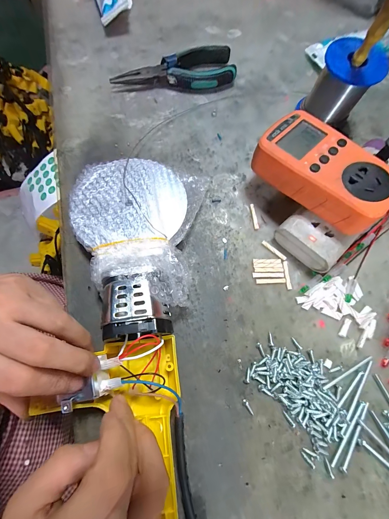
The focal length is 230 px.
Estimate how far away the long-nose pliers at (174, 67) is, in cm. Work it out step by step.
Edges: (110, 82), (235, 64)
True span parallel to the image plane ~ 16.3 cm
Apparent span = sqrt((235 - 110)**2 + (82 - 64)**2) = 126 px
Distance = focal length * true span / apparent span = 230 * 16.3 / 126 = 29.8 cm
